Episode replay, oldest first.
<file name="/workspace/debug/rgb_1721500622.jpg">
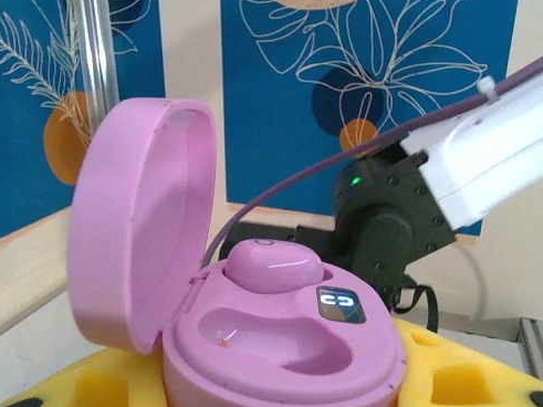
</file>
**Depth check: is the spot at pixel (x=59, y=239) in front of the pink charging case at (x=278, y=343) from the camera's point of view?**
no

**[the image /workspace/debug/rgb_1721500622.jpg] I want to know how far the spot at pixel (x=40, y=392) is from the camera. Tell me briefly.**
The depth of the spot at pixel (x=40, y=392) is 65 mm.

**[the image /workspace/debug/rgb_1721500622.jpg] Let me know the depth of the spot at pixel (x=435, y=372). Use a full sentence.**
Seen from the camera, the spot at pixel (x=435, y=372) lies at a depth of 68 mm.

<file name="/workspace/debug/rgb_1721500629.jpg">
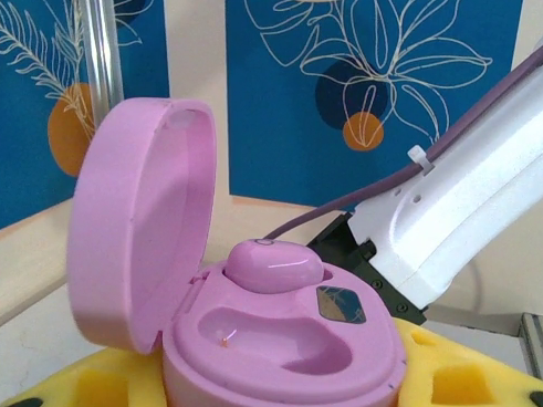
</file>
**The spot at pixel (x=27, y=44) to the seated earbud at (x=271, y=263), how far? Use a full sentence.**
The direct distance between the spot at pixel (x=27, y=44) and the seated earbud at (x=271, y=263) works out to 701 mm.

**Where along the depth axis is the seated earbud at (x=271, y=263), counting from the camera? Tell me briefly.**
The seated earbud at (x=271, y=263) sits 86 mm from the camera.

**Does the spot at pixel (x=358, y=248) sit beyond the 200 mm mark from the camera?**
yes

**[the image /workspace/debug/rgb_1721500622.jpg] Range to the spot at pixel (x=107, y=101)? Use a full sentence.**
The range from the camera to the spot at pixel (x=107, y=101) is 771 mm.

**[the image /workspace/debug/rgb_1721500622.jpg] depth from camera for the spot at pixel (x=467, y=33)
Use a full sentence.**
The camera is separated from the spot at pixel (x=467, y=33) by 562 mm.

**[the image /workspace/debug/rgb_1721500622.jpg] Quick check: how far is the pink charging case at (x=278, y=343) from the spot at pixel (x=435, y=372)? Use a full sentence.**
As the crow flies, the pink charging case at (x=278, y=343) to the spot at pixel (x=435, y=372) is 25 mm.

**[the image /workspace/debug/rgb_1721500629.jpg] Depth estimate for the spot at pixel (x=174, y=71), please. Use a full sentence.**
The depth at the spot at pixel (x=174, y=71) is 737 mm.

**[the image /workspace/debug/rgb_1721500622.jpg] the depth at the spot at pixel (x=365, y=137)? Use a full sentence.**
The range from the camera to the spot at pixel (x=365, y=137) is 655 mm.

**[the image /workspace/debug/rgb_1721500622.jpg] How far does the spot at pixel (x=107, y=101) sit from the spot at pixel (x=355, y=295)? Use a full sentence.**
The actual distance between the spot at pixel (x=355, y=295) and the spot at pixel (x=107, y=101) is close to 779 mm.

